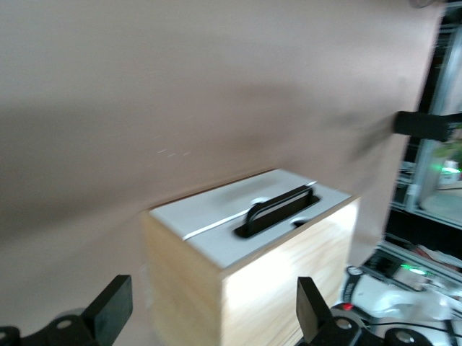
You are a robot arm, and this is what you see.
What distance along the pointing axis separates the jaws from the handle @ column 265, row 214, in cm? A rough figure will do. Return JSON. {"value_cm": 25}
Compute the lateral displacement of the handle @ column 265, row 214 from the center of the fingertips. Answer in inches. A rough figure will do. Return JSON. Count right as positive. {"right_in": 2}
